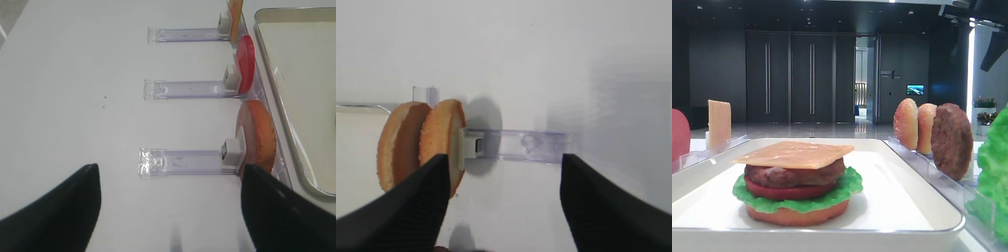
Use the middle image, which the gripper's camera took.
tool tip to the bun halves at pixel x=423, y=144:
10.9 cm
